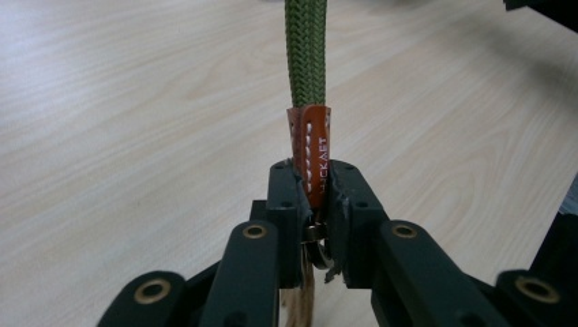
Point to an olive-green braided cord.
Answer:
[304,51]

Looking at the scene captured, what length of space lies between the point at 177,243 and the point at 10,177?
3.95 inches

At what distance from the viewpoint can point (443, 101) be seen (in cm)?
27.5

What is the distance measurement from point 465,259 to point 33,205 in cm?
25.4

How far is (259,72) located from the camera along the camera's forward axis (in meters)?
0.25

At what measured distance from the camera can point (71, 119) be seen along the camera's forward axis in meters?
0.19

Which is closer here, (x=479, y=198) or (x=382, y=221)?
(x=382, y=221)

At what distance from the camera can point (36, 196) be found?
6.27 inches

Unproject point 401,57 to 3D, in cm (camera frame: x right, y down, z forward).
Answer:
(11.5, -10.9, 30.3)

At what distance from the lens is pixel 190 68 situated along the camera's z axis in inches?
9.27

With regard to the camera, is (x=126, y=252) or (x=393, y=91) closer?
(x=126, y=252)

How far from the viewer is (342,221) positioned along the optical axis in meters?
0.08

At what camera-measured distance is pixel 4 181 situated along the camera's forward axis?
0.527ft

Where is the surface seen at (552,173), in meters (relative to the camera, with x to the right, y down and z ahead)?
(0.223, 0.008, 0.248)

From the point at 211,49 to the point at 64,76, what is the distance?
110 millimetres

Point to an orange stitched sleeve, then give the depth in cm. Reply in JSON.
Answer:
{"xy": [311, 153], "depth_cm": 9.3}

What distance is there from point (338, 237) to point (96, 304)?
126 mm

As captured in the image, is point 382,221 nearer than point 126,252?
Yes

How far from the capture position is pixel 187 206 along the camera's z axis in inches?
6.79
